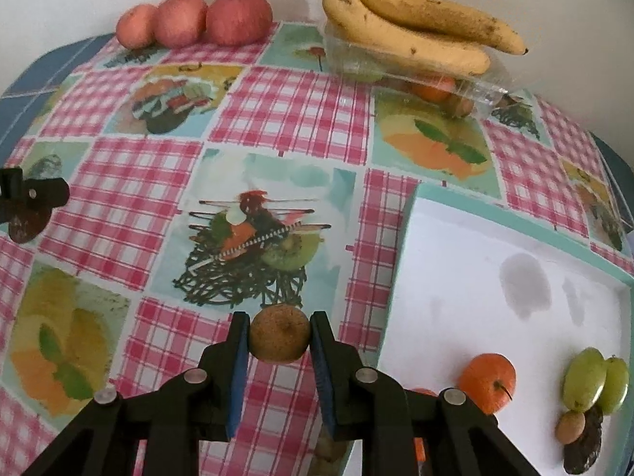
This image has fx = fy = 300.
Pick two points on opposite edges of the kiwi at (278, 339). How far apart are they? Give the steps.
Actual size ~ 2.5 cm
Endpoints: (276, 364), (282, 303)
Size in pixels = sqrt((282 - 276)**2 + (364 - 303)**2) = 61 px
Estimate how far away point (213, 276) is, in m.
0.180
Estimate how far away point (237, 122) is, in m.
0.227
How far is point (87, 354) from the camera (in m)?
0.159
